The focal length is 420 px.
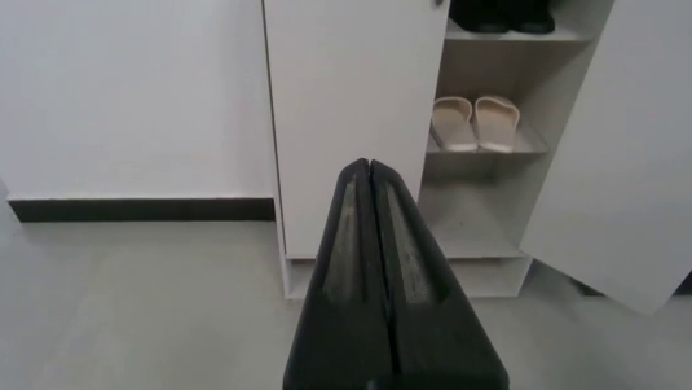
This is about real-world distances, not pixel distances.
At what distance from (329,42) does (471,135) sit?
0.311 meters

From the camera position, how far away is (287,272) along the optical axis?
0.826 metres

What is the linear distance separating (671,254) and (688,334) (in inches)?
13.05

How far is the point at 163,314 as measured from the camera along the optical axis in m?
0.818

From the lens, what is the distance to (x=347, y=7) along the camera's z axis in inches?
20.67

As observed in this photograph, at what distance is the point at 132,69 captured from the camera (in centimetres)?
79.2

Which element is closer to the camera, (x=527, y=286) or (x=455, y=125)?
(x=455, y=125)

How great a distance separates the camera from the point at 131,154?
0.909 metres

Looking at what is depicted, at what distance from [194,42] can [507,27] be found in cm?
53.9

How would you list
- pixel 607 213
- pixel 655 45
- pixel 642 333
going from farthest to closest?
1. pixel 642 333
2. pixel 607 213
3. pixel 655 45

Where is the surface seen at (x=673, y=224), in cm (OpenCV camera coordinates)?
(48.0, 4.4, 62.8)

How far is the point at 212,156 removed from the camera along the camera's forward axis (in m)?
0.928

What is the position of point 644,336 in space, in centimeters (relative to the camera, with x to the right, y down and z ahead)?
(58.9, 27.8, 84.3)

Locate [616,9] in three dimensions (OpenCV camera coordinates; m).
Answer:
(0.354, -0.242, 0.556)

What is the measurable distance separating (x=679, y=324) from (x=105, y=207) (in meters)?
1.270

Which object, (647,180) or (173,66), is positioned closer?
(647,180)

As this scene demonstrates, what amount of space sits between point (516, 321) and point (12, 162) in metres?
1.119

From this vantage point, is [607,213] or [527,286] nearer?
[607,213]

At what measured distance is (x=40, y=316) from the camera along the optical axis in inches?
31.45

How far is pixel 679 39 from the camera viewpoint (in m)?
0.532

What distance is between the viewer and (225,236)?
3.219 feet

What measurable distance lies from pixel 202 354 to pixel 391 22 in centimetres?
63.7

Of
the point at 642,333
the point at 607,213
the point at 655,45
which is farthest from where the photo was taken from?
the point at 642,333
